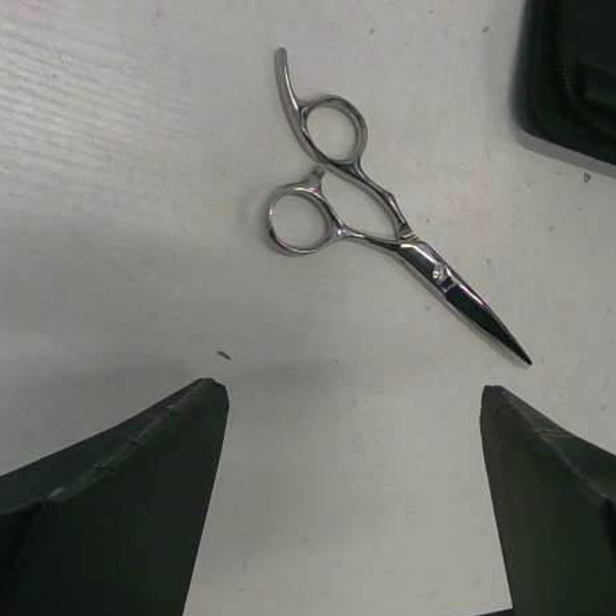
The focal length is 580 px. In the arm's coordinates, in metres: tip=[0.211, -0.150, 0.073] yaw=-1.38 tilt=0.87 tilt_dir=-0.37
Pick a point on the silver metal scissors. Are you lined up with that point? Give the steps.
Silver metal scissors: pixel (420, 254)
Going straight down, the gripper lands at: (257, 348)
Error right in the image ≈ 0.066 m
Error up in the image ≈ 0.031 m
Image right, in the arm's axes = (cos(yaw), sin(yaw)) = (cos(-1.38), sin(-1.38)) = (0.190, -0.982)
Image up, in the arm's axes = (-sin(yaw), cos(yaw)) = (0.982, 0.190)
Move = error right * image right + error up * image up = 0.066 * (0.190, -0.982) + 0.031 * (0.982, 0.190) = (0.043, -0.059) m
New position = tip + move = (0.211, -0.150) + (0.043, -0.059) = (0.254, -0.209) m
Length of the move = sqrt(0.043^2 + (-0.059)^2) = 0.073 m
Lined up (within 0.02 m)? 0.073 >= 0.02, so no
